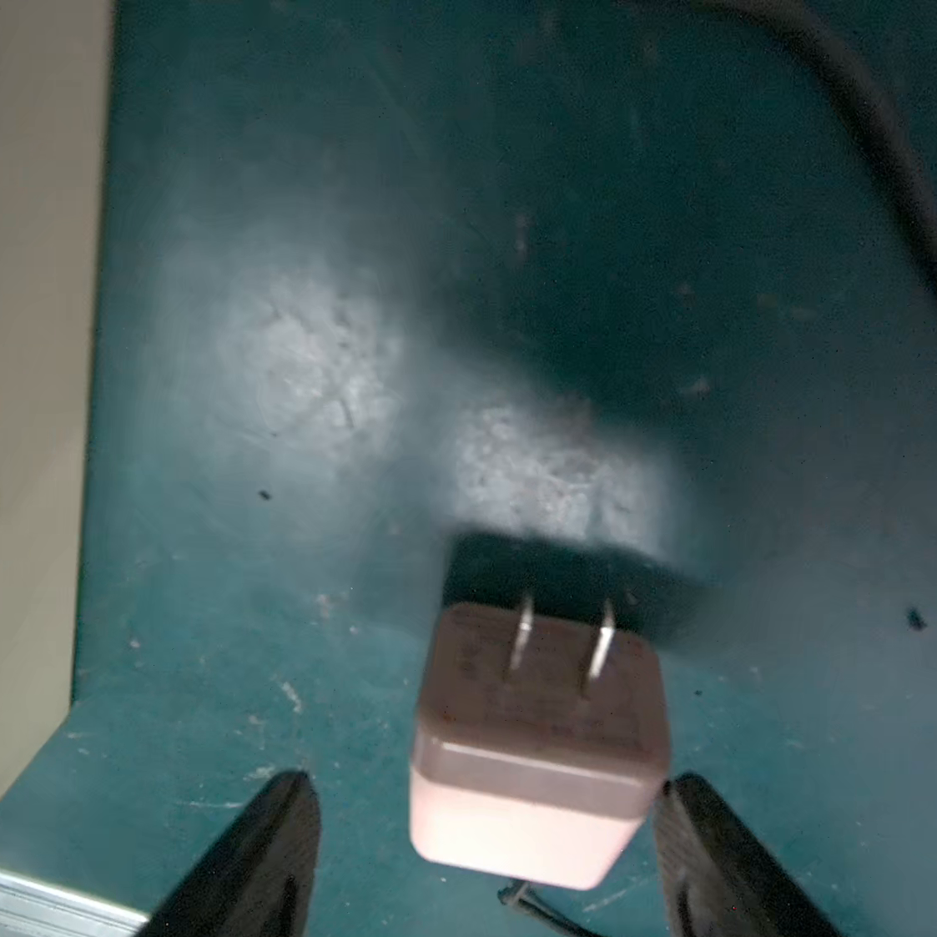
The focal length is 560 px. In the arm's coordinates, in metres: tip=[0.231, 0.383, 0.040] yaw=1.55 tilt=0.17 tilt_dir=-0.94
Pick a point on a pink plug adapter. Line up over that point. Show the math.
Pink plug adapter: pixel (535, 744)
Spot straight below the gripper: (479, 809)
Error right in the picture ≈ 0.009 m
Error up in the picture ≈ 0.016 m
Picture right, in the arm's axes = (cos(yaw), sin(yaw)) = (cos(1.55), sin(1.55)) = (0.021, 1.000)
Picture up, in the arm's axes = (-sin(yaw), cos(yaw)) = (-1.000, 0.021)
Move = error right * picture right + error up * picture up = 0.009 * (0.021, 1.000) + 0.016 * (-1.000, 0.021) = (-0.016, 0.009) m
New position = tip + move = (0.231, 0.383) + (-0.016, 0.009) = (0.215, 0.392) m
Length of the move = sqrt((-0.016)^2 + 0.009^2) = 0.018 m
Lined up to begin with (within 0.02 m)? 0.018 < 0.02, so yes
